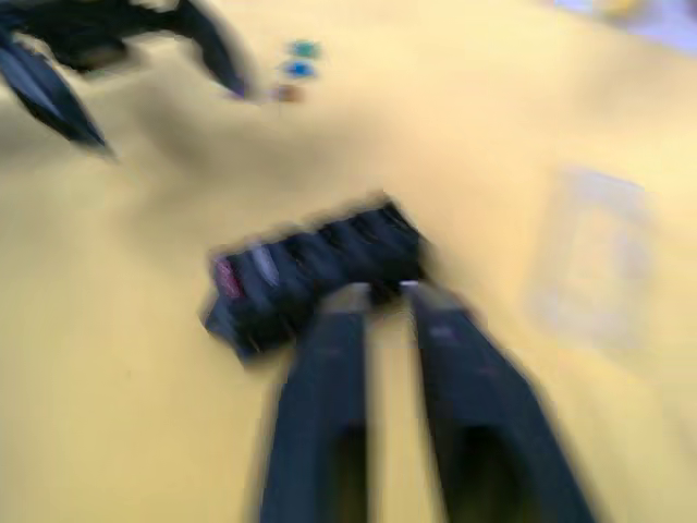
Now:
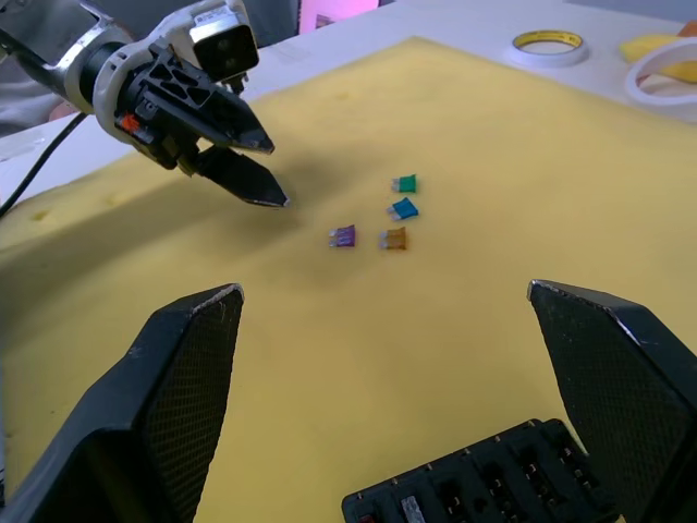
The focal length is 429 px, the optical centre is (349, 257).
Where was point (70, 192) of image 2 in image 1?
out of view
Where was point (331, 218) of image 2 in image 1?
hidden
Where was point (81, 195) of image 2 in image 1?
out of view
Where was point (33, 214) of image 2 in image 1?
out of view
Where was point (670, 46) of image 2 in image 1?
out of view
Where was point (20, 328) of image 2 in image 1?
out of view
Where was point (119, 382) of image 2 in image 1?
on the gripper
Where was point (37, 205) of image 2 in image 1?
out of view
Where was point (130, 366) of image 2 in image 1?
on the gripper
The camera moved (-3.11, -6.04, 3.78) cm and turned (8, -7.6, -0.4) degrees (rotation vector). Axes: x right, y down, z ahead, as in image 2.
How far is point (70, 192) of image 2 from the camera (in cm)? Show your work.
Match in image 1: out of view, so can't triangulate
Estimated depth ≈ 39.0 cm
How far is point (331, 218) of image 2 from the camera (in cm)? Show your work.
Match in image 1: hidden, so can't triangulate
Estimated depth ≈ 31.6 cm
